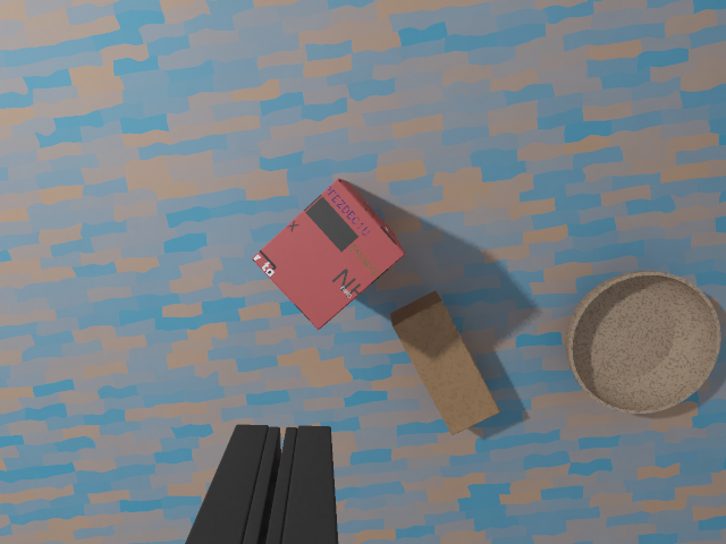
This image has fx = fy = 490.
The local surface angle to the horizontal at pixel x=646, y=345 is 0 deg.
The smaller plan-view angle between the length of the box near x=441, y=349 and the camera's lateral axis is 62 deg.
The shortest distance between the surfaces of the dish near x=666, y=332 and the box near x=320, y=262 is 14 cm.
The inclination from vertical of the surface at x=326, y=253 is 90 deg.
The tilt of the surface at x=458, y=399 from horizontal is 0 deg.
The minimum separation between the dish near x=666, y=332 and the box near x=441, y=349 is 6 cm.
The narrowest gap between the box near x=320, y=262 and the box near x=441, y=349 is 4 cm.
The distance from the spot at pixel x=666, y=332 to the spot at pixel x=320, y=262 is 28 cm.
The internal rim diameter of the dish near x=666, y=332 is 10 cm.
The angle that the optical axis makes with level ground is 80 deg.
